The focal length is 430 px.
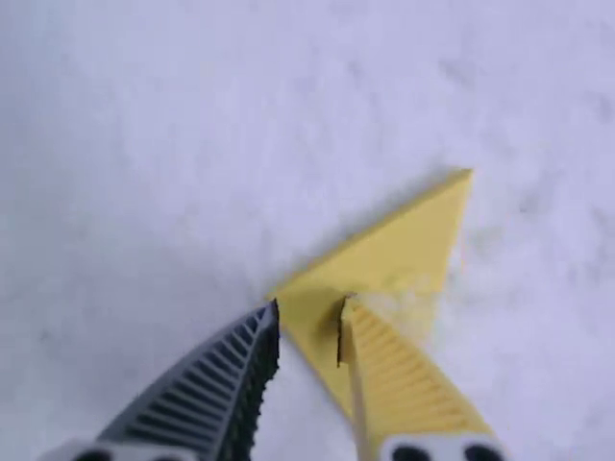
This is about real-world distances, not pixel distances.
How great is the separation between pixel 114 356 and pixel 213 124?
8.2 centimetres

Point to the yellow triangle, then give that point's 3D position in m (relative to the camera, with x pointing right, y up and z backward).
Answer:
(396, 253), at (0.026, -0.006, -0.127)

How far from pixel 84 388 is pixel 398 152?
0.13 m

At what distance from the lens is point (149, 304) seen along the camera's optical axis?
0.14 m

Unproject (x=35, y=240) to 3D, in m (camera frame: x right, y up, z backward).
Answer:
(-0.082, -0.003, -0.132)

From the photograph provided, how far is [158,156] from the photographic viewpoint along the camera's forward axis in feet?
0.41

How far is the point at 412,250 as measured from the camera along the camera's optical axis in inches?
4.97

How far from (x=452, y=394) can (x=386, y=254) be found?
45 millimetres

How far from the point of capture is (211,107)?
0.12 metres

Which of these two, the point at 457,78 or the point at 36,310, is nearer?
the point at 457,78

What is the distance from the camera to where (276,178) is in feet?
0.41

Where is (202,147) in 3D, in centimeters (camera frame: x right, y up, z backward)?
(-3.0, 2.4, -12.3)

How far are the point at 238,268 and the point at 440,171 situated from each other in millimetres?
65

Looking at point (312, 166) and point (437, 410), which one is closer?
point (437, 410)

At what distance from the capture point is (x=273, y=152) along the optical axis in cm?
12.3

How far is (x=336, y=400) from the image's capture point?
0.14 m

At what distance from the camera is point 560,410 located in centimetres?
14.0
